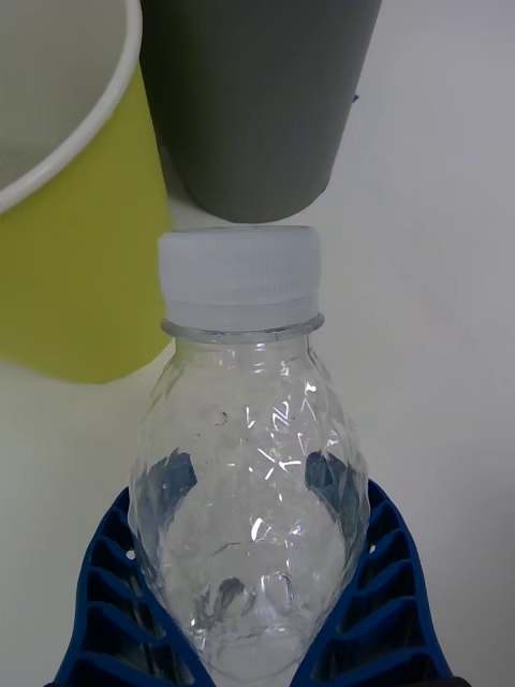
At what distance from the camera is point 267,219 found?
39.5 cm

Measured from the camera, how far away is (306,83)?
255 millimetres

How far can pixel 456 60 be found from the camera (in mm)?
464

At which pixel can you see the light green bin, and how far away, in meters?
[70, 216], 0.166 meters

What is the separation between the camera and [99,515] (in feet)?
1.042

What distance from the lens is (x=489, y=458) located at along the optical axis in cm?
30.5

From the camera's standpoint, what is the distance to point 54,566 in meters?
0.307

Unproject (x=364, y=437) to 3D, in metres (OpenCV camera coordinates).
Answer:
(0.083, 0.070, 0.322)

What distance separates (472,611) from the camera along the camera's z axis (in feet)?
0.891

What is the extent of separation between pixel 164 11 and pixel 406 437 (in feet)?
1.024

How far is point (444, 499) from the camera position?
29.9cm

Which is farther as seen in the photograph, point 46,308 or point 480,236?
point 480,236

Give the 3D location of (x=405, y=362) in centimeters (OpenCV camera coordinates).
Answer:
(12.1, 1.3, 34.1)

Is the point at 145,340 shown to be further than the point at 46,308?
Yes

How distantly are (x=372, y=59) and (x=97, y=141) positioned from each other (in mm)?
442

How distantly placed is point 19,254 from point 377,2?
0.780ft

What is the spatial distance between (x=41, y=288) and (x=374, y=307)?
262mm
